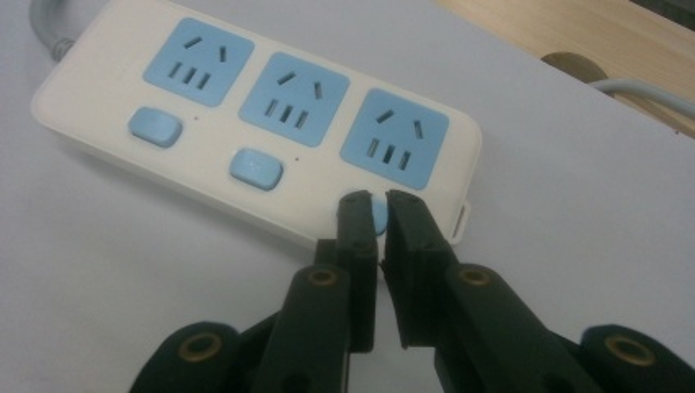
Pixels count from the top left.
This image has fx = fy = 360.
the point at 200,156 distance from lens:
132mm.
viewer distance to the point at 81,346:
137mm.
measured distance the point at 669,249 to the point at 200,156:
208mm.
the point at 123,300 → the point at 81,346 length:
22mm.
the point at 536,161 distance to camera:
171mm.
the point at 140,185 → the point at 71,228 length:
32mm.
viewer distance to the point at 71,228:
150mm.
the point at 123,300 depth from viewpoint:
143mm.
